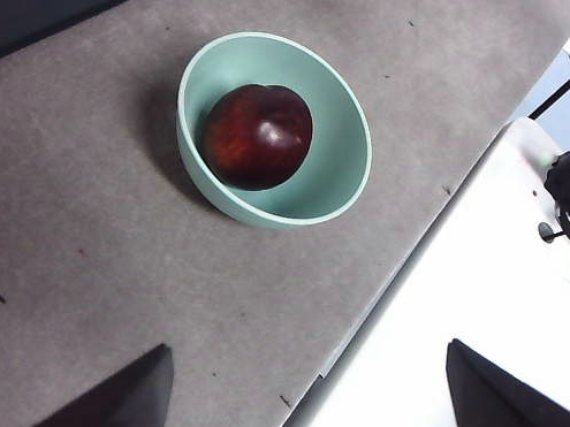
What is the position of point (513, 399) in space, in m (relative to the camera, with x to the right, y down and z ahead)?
(0.040, 0.032, 0.089)

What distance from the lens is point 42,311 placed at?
26.4 cm

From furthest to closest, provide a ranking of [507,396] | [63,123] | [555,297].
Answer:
[555,297] → [63,123] → [507,396]

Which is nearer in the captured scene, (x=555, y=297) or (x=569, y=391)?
(x=569, y=391)

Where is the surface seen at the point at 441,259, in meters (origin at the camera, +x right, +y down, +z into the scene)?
(0.119, 0.035, 0.393)

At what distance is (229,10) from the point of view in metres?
0.383

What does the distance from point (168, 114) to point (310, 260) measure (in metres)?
0.129

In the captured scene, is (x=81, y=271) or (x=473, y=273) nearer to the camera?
(x=81, y=271)

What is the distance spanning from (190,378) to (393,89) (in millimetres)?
280

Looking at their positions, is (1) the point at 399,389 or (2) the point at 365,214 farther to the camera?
(2) the point at 365,214

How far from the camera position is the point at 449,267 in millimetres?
393

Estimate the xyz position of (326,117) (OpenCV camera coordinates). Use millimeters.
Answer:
(27, -63, 345)

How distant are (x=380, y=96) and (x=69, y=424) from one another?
0.378 m

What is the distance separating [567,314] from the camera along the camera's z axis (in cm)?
43.3

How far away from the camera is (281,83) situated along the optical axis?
347mm

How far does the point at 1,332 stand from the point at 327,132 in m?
0.215

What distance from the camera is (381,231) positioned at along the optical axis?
1.236ft

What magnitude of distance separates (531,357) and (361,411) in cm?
16.6

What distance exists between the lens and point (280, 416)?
29.7 cm

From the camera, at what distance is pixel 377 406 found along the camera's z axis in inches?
12.84

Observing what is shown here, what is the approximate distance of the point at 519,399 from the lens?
88mm

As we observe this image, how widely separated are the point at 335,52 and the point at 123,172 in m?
0.201

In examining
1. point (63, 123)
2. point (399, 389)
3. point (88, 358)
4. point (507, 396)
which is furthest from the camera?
point (399, 389)
